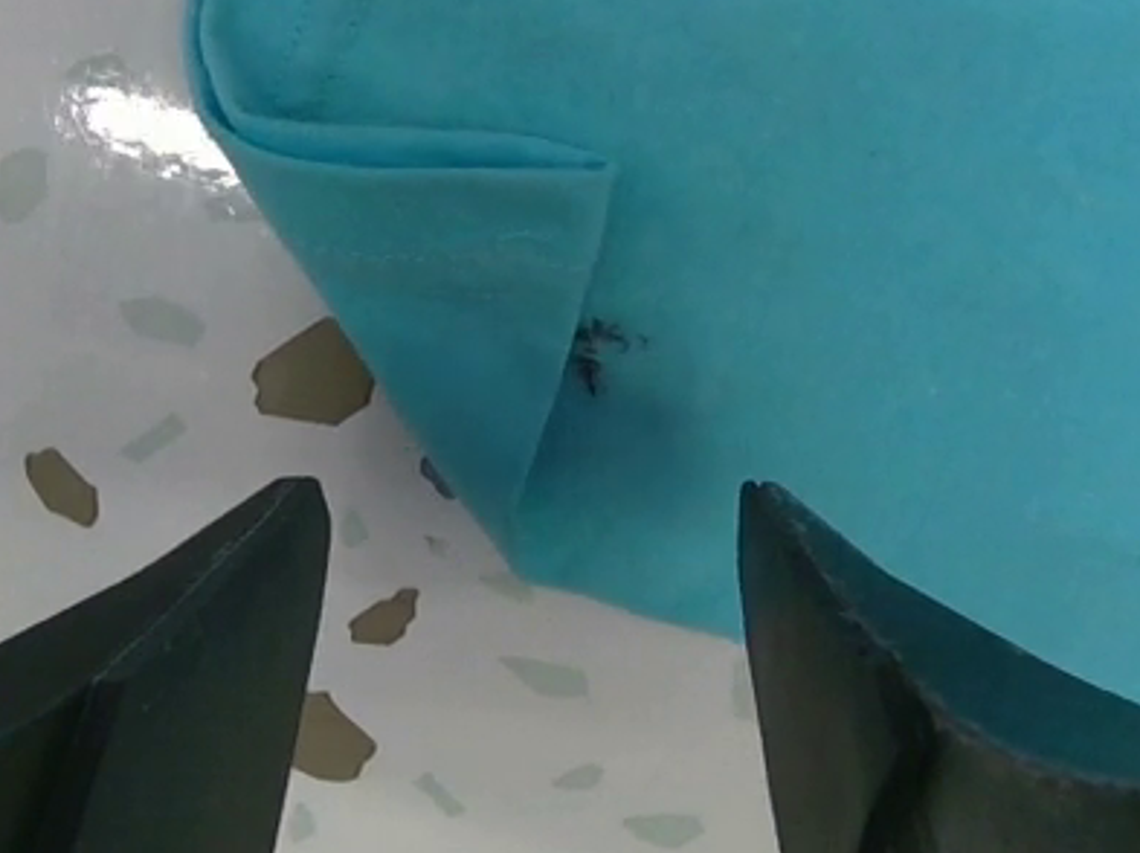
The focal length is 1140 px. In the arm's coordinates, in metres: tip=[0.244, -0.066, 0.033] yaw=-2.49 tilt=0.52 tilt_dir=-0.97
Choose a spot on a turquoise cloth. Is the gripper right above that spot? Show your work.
Turquoise cloth: at (941, 24)
Spot straight below the gripper: (528, 443)
Gap right in the image ≈ 0.055 m
Gap up in the image ≈ 0.060 m
Image right, in the arm's axes = (cos(yaw), sin(yaw)) = (cos(-2.49), sin(-2.49)) = (-0.795, -0.606)
Image up, in the arm's axes = (-sin(yaw), cos(yaw)) = (0.606, -0.795)
Move = gap right × image right + gap up × image up = 0.055 × (-0.795, -0.606) + 0.060 × (0.606, -0.795) = (-0.007, -0.081) m
New position = tip + move = (0.244, -0.066) + (-0.007, -0.081) = (0.237, -0.147) m
Length of the move = √((-0.007)² + (-0.081)²) = 0.081 m
Lined up (within 0.02 m)? 0.081 ≥ 0.02, so no
